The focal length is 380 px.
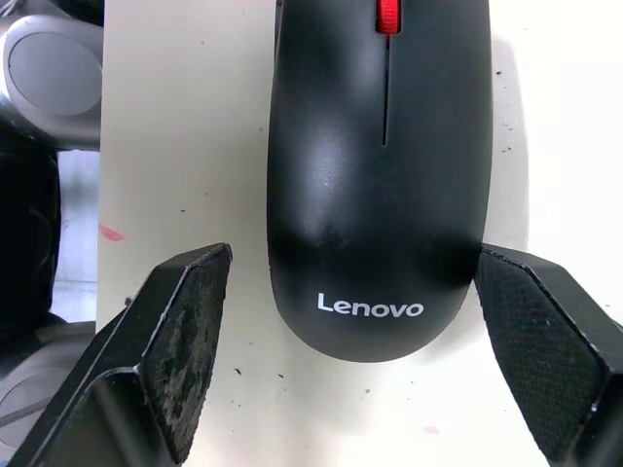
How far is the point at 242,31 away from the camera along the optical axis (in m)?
0.128

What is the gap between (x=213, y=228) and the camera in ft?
0.439

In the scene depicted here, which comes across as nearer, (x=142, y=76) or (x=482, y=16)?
(x=482, y=16)

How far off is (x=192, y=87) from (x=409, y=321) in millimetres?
106

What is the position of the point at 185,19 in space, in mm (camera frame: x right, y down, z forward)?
(-42, -74, 131)

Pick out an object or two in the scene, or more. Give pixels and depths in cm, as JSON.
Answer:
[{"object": "mouse cover", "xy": [380, 186], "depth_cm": 8.9}]

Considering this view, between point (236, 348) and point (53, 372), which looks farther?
point (53, 372)

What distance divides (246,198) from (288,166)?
0.038 meters

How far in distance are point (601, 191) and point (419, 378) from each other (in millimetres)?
84

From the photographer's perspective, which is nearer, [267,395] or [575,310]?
[575,310]

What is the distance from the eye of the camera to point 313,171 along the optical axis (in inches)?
3.66

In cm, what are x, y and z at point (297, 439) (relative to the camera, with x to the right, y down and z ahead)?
(-0.3, 7.5, 13.5)

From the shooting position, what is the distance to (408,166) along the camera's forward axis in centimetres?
8.9

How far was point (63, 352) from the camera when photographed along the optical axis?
0.891ft

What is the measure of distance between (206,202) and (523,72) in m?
0.113

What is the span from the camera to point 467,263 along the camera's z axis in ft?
0.314

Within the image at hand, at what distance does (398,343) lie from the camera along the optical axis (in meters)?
0.097

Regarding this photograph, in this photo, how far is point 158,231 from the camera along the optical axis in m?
0.137
